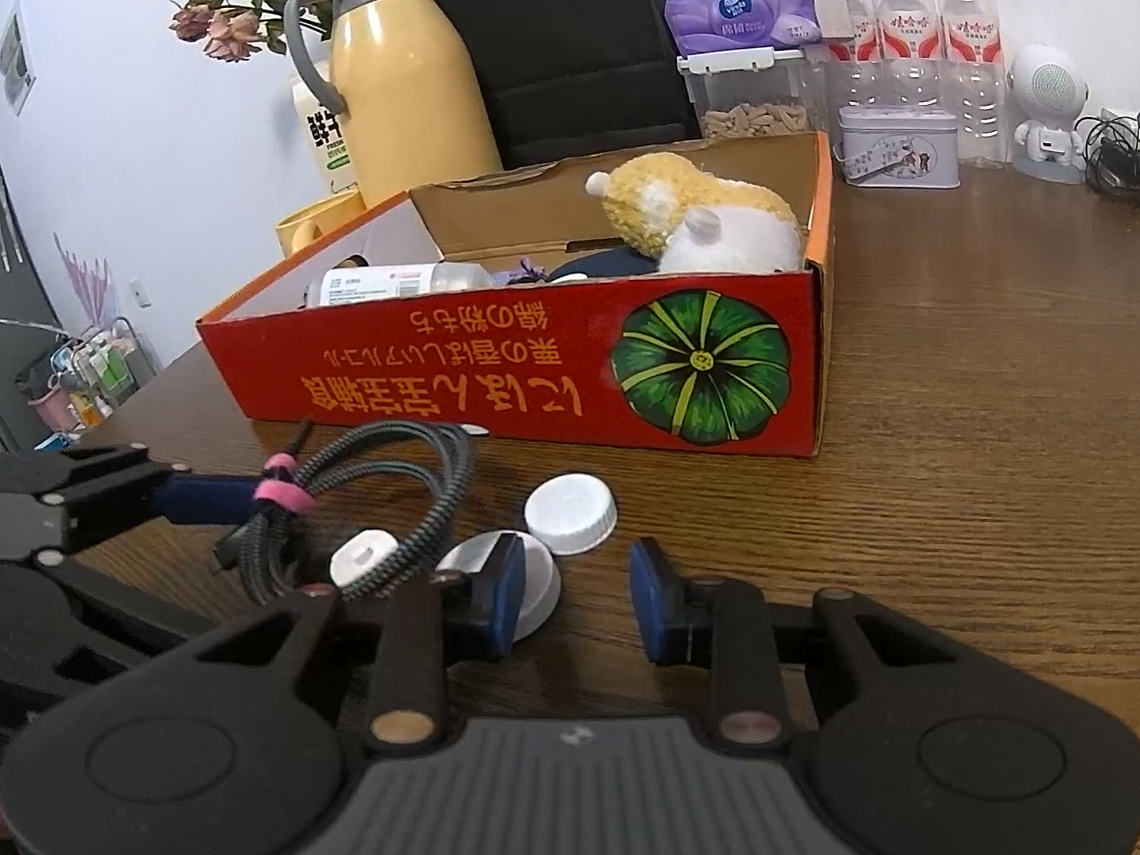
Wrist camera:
What would you say the width of the round white cap near column 570, row 513 is?
A) 49 millimeters
B) 17 millimeters
C) 29 millimeters
Answer:
C) 29 millimeters
Tell me how far into the scene the box near column 677, row 362 sits, measured from the camera.
A) 106 millimeters
B) 186 millimeters
Answer:
B) 186 millimeters
What distance is the round white cap near column 570, row 513 from the camera at?
A) 187 millimeters
B) 273 millimeters
Answer:
A) 187 millimeters
Not the pixel distance, the real one: how far is the box near column 677, row 362 from the soft plush toy near column 690, row 219?
A) 31 millimeters
B) 63 millimeters
Answer:
B) 63 millimeters
